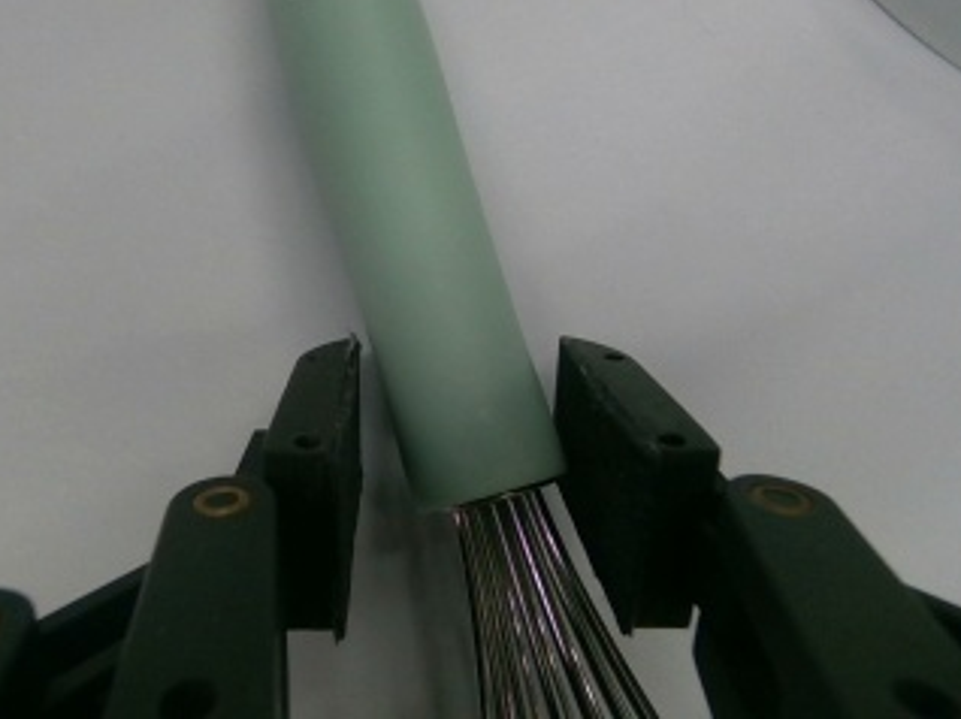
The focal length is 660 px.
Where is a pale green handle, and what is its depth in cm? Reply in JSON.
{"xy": [364, 77], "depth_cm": 9.6}
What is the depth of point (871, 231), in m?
0.12
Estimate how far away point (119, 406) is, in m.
0.11
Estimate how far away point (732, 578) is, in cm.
6.3
